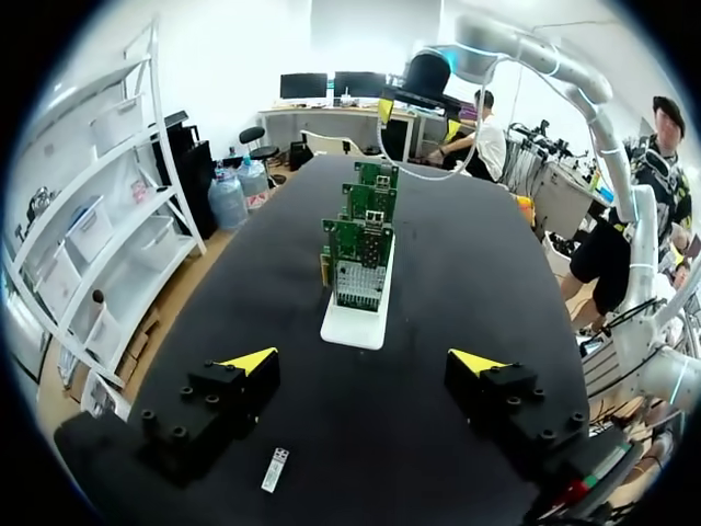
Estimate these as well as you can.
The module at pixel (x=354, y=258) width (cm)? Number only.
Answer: 5.8
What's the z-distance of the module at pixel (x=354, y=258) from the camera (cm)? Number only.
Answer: 22.1
